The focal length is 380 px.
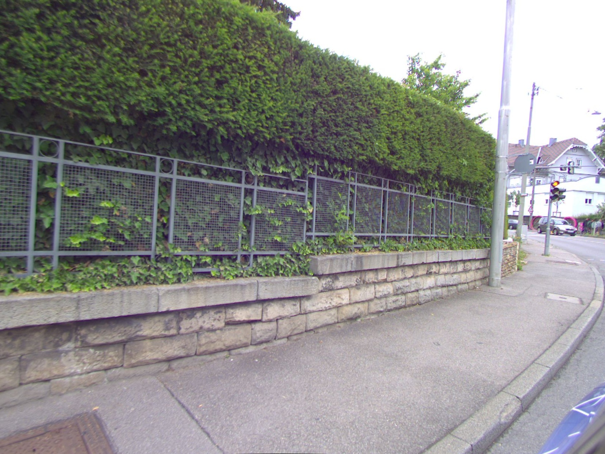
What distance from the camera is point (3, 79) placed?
229cm

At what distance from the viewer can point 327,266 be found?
425 centimetres

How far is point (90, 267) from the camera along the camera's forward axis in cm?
275

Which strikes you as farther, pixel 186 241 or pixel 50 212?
pixel 186 241

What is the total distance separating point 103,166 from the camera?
9.16ft

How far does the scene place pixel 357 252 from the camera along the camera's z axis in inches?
191

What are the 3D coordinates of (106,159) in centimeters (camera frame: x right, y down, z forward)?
(-156, -52, 292)

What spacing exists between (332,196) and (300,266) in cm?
106

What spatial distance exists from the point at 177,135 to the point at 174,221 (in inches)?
29.5

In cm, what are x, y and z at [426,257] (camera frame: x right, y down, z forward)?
(198, 46, 613)

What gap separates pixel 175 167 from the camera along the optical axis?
3.38 m

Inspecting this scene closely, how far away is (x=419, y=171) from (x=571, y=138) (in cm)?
7621

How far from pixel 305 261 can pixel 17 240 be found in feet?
8.64

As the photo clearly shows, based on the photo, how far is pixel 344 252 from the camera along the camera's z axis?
462 centimetres

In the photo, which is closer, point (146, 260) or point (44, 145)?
point (44, 145)

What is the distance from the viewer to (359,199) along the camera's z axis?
514 centimetres

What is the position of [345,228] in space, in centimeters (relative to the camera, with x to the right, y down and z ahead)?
(55, 2, 488)

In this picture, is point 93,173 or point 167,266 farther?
point 167,266

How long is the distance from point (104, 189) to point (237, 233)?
1.25 metres

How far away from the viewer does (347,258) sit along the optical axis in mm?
4534

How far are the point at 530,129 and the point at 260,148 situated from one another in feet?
87.0

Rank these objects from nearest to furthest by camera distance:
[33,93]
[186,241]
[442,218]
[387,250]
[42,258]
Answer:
1. [33,93]
2. [42,258]
3. [186,241]
4. [387,250]
5. [442,218]

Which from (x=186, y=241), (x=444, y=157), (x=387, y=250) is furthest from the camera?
(x=444, y=157)
